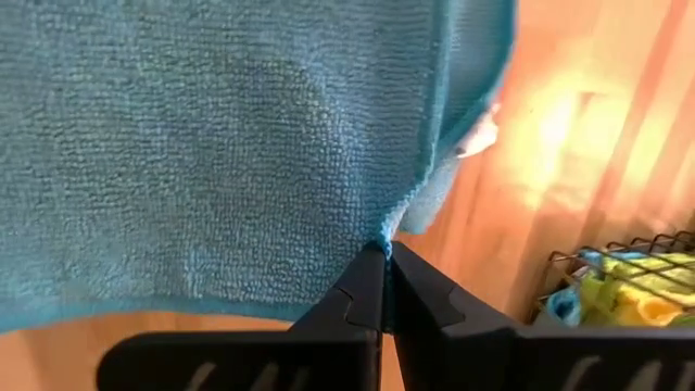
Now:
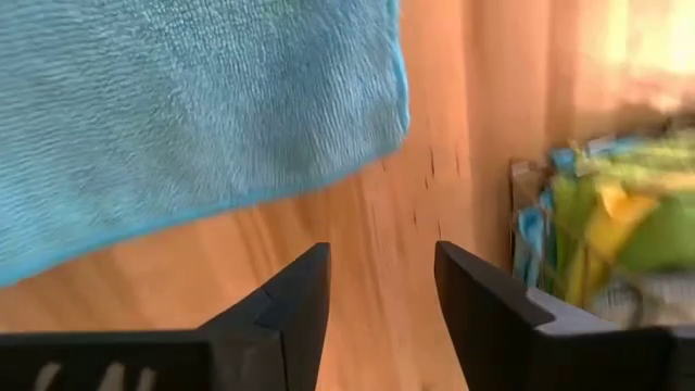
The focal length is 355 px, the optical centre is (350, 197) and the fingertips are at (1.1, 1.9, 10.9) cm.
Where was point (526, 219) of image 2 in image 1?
[560, 303]
